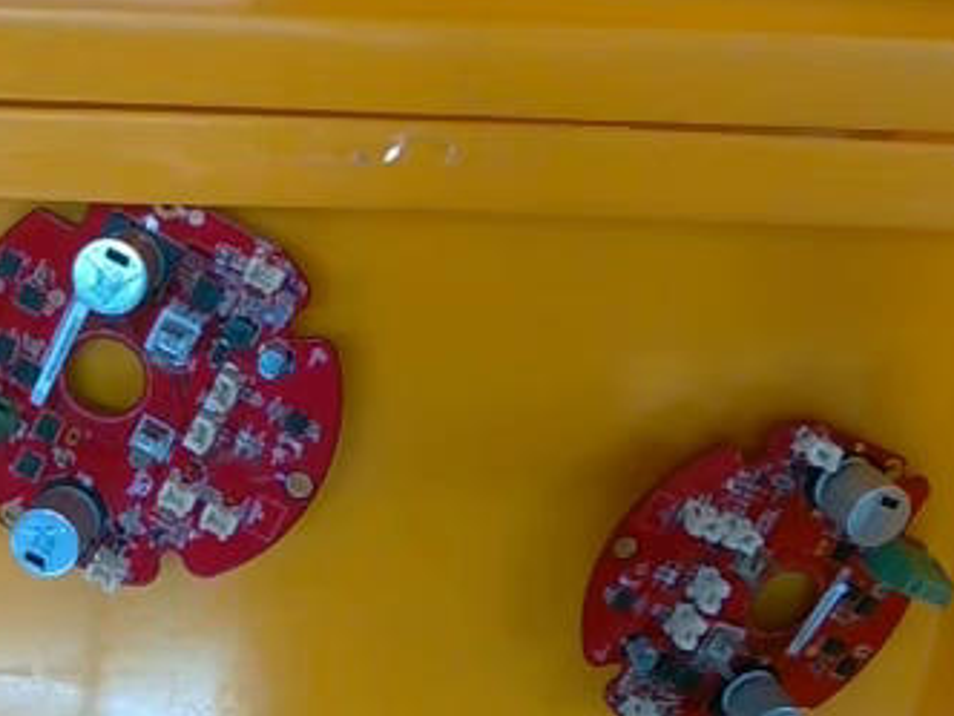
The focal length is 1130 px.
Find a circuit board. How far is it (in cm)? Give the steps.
Position in the image: (228, 429)
Edge pixels: (66, 505), (243, 230)
Size in pixels = sqrt((243 - 66)^2 + (505 - 230)^2) = 327 px
Real size ≈ 7.5 cm
Distance = focal length * real size / size in pixels = 1130 * 7.5 / 327 = 25.9 cm
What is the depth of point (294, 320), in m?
0.259
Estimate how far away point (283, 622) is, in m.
0.286
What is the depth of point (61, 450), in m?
0.261
